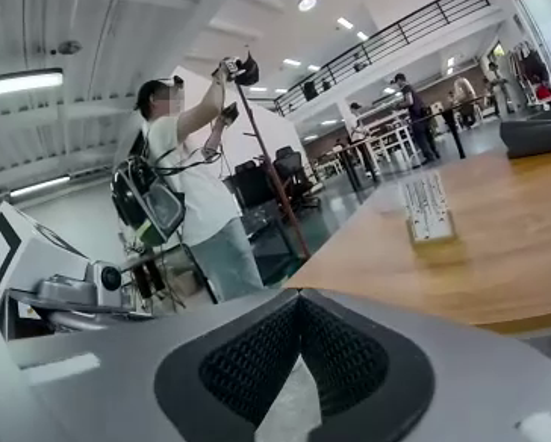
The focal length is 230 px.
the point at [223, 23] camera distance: 440 centimeters
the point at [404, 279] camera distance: 37 centimeters
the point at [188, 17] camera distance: 148 centimeters
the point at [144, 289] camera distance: 333 centimeters
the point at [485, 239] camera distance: 33 centimeters
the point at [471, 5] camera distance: 248 centimeters
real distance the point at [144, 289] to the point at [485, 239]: 396 centimeters
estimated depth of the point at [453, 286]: 29 centimeters
